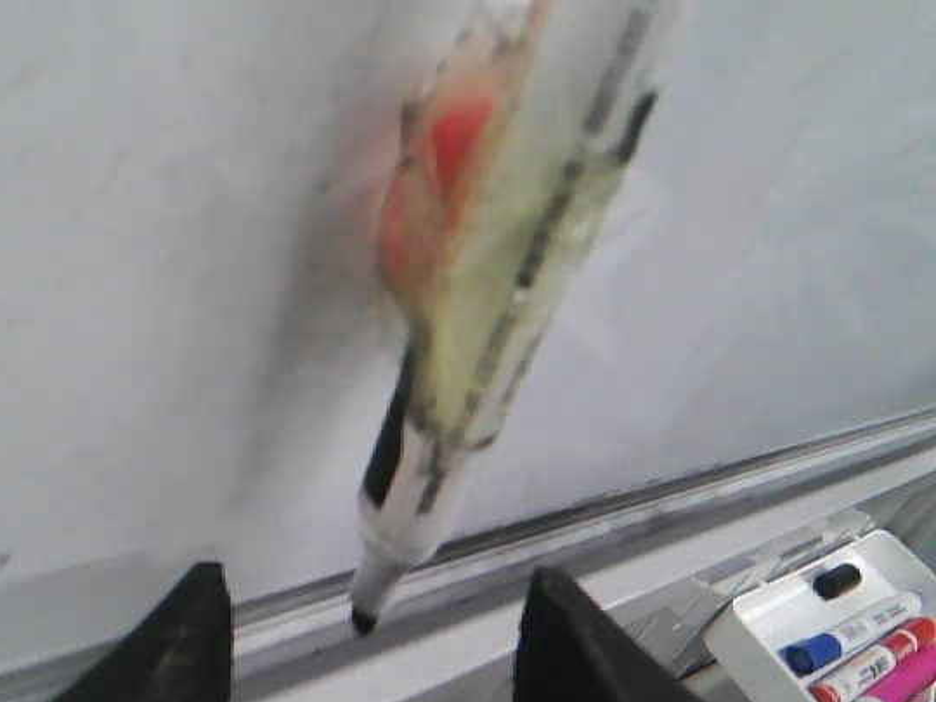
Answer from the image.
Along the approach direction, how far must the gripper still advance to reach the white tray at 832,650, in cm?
27.6 cm or so.
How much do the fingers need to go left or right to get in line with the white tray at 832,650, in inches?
It's 9.5 in to the right.
